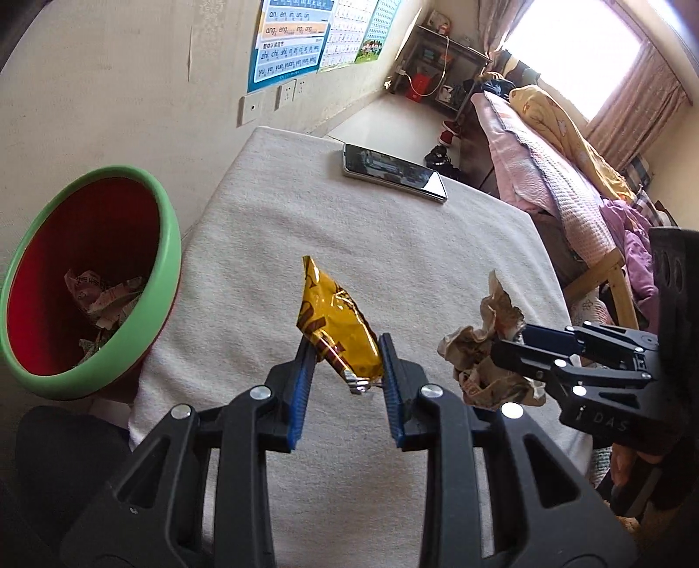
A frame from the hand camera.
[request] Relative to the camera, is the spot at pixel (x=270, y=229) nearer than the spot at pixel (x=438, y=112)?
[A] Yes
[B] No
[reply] A
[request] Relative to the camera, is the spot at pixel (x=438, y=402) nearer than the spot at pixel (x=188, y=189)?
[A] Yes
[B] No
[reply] A
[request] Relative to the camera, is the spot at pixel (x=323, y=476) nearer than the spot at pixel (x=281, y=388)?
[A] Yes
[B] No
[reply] B
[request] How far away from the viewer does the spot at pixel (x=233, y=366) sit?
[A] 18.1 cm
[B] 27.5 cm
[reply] A
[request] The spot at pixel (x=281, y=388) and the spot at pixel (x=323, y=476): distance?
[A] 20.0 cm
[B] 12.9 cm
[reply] B
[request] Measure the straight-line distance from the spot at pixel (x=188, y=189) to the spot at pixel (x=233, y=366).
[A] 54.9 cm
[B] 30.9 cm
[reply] A
